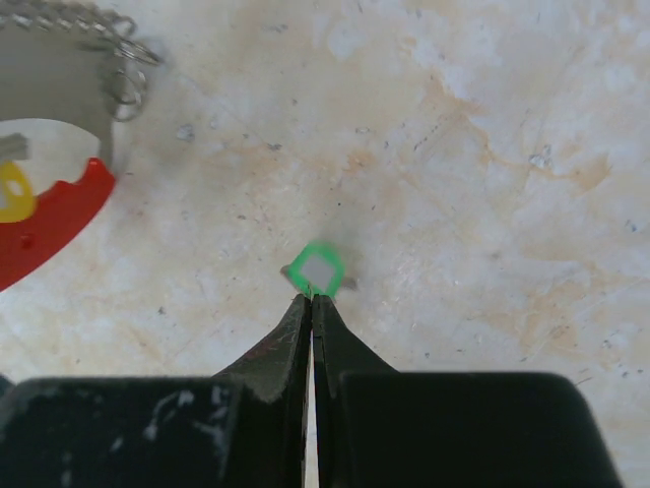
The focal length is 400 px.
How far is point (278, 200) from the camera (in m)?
0.19
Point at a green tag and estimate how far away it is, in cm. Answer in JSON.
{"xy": [317, 271], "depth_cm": 19.6}
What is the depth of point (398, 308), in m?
0.20
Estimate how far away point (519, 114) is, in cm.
18.7
